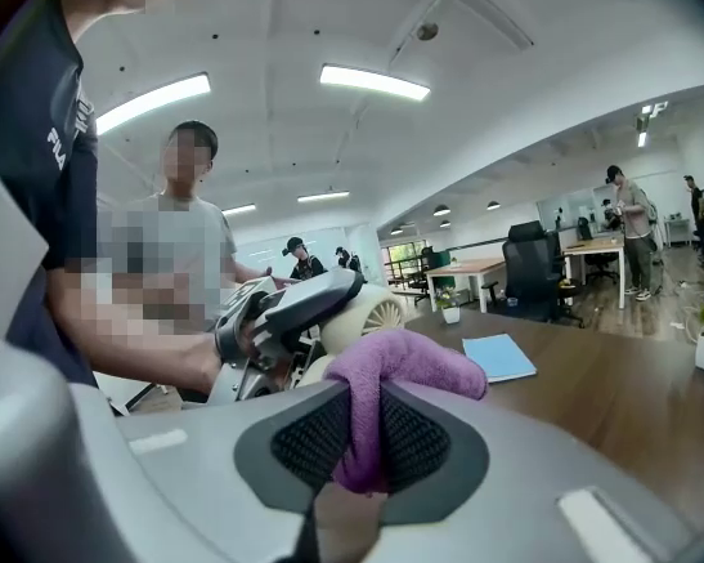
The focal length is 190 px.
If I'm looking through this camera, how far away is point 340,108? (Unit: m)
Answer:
Approximately 2.62 m.
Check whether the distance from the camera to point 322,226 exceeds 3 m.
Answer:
Yes.
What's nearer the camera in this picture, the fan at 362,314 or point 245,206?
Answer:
The fan at 362,314.
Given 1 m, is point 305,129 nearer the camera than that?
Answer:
No.
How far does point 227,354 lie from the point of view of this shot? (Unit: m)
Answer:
Approximately 0.14 m.
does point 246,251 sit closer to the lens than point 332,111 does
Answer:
No.
